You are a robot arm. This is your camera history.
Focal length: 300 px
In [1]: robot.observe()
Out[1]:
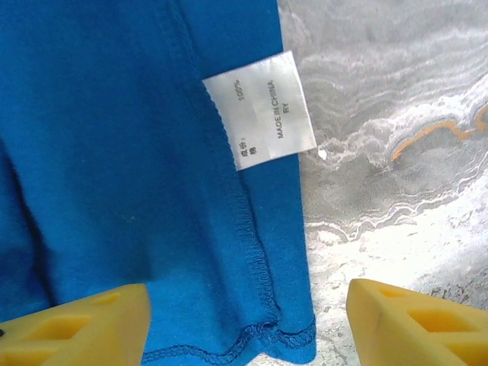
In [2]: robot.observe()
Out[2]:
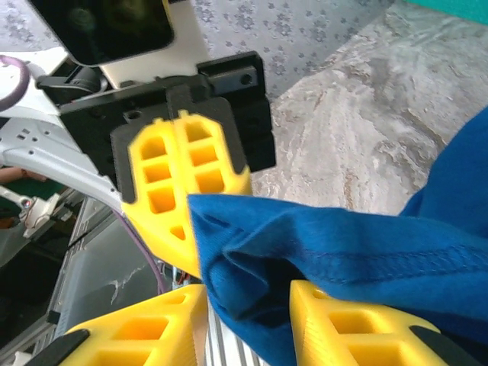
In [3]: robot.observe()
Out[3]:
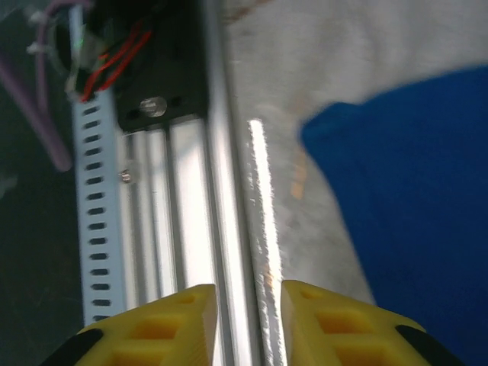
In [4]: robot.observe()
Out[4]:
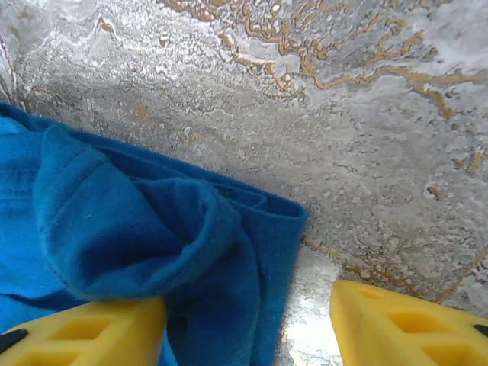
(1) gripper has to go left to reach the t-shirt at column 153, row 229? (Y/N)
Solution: Y
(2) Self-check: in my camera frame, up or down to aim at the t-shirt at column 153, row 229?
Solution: The gripper should go up.
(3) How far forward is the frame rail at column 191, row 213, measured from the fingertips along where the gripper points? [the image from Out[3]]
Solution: I'd say 9.2 cm.
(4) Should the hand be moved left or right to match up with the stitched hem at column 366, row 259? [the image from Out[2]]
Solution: Right, that's it.
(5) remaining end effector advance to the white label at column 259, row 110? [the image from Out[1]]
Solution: 3.1 cm ahead.
